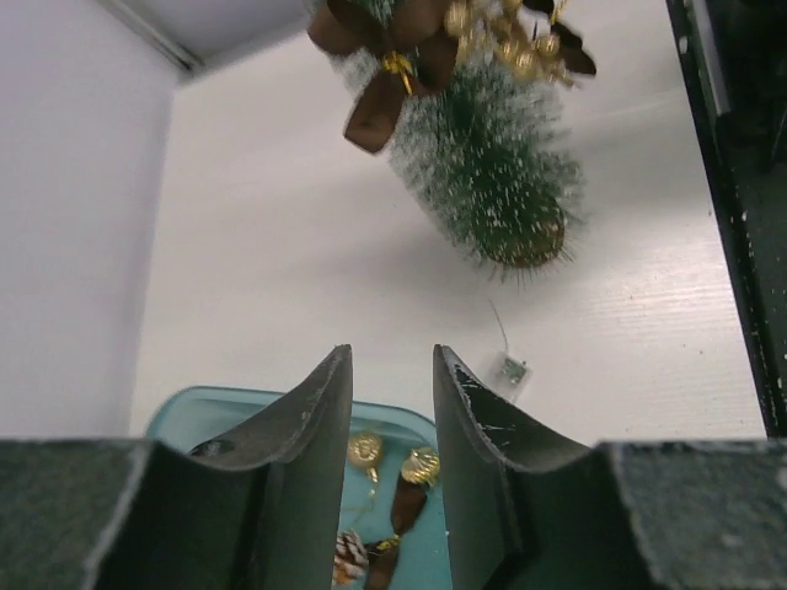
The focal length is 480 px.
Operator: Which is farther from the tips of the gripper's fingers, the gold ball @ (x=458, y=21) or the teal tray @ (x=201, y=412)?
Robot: The teal tray.
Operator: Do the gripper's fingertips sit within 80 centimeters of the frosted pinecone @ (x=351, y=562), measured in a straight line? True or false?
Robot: True.
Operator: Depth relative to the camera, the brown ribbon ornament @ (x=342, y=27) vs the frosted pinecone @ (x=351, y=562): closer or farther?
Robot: Closer.
